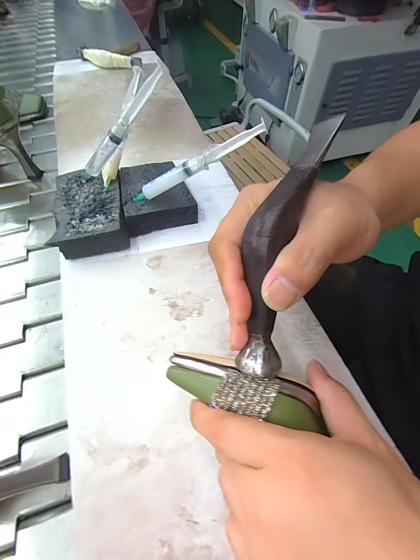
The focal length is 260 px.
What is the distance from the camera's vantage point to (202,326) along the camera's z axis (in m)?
0.266

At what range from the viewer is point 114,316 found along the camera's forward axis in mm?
273

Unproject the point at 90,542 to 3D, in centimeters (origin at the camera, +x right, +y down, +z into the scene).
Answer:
(-8.4, 18.4, 18.2)

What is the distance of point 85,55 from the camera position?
0.621 metres

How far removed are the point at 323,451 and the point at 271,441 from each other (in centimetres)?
2.4

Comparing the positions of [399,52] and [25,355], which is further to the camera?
[399,52]

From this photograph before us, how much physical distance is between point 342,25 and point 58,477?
1.519 meters

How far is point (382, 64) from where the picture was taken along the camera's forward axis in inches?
44.02

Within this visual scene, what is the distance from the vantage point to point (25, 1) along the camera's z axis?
4.058ft

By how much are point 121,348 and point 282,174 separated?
30.36 inches

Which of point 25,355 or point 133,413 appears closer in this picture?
point 133,413

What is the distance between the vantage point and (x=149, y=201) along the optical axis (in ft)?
1.028

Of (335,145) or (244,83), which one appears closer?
(335,145)

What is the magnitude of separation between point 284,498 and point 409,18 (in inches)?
63.64

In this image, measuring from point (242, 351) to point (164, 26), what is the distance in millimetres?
2558

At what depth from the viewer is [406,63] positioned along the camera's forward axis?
3.819ft

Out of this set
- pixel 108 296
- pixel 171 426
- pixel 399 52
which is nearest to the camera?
pixel 171 426

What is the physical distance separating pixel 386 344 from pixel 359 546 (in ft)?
1.285

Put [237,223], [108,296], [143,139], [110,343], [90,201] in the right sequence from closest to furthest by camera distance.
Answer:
[237,223], [110,343], [108,296], [90,201], [143,139]

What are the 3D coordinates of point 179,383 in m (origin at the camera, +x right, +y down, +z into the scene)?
(-0.021, 0.073, 0.182)

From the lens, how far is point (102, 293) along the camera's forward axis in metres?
0.286

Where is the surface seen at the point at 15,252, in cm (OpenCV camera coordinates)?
(-29.2, -4.2, 38.7)

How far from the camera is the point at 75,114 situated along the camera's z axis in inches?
19.14
